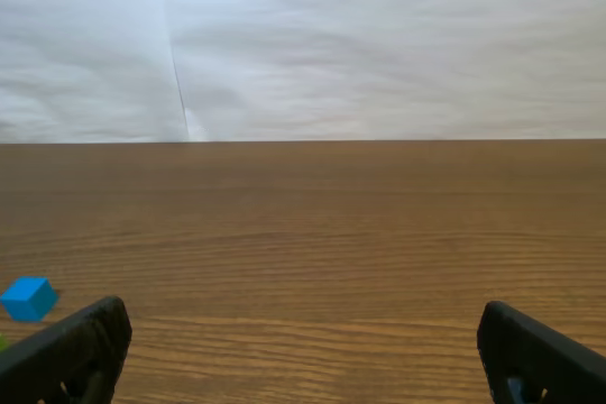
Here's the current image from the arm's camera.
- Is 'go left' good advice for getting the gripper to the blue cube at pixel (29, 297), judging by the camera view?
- Yes
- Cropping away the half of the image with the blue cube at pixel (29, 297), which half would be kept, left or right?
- Right
